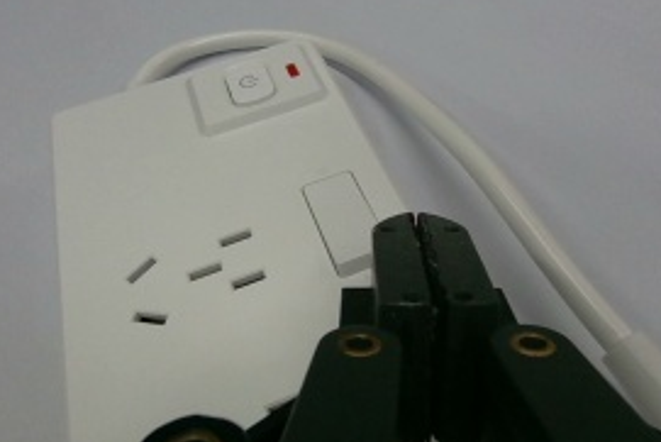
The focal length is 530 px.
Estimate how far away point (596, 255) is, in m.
0.15
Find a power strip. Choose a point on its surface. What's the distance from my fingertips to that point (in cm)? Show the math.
Where the fingertips would meet: at (411, 255), depth ≈ 11.2 cm
Power strip: at (225, 191), depth ≈ 13.8 cm
Forward = object depth - fingertip depth = 13.8 - 11.2 = 2.6 cm
Right of the fingertips ≈ -4.6 cm
Down from the fingertips ≈ -1.5 cm
Distance = sqrt(forward^2 + right^2 + down^2) = sqrt(2.6^2 + (-4.6)^2 + (-1.5)^2) = 5.5 cm
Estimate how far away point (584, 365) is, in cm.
6.6
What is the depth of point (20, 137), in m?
0.19
